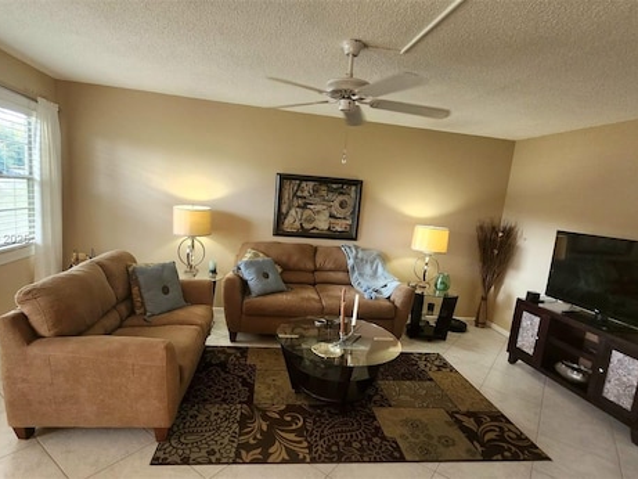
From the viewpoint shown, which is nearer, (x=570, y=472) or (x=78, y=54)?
(x=570, y=472)

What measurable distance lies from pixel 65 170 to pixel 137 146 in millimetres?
800

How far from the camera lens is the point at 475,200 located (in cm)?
444

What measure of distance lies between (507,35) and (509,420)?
2.52m

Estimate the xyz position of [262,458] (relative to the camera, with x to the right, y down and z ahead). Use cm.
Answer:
(-33, 124, 182)

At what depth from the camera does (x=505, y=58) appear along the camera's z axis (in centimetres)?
209

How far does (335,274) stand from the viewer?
3.85m

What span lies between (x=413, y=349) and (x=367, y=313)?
2.30ft

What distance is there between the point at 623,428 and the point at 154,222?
14.9 feet

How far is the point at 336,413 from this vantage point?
229 cm

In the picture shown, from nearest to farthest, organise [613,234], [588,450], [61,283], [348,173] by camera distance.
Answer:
[61,283] → [588,450] → [613,234] → [348,173]

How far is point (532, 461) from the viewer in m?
2.11

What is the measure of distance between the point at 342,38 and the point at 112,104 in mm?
2733

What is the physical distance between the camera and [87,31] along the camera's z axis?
2.03 m

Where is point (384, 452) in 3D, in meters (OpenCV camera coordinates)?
(0.38, 1.28, 2.00)

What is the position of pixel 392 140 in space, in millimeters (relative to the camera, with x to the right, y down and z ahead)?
(876, -1215, 4102)

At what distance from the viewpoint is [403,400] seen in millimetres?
2558

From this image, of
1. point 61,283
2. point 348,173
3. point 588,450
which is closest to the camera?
point 61,283

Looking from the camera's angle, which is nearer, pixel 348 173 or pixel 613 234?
pixel 613 234

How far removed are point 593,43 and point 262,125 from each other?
2.83 meters

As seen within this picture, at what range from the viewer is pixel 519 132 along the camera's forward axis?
3.93 m

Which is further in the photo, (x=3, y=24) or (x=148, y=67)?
(x=148, y=67)

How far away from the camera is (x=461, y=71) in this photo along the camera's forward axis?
232 cm
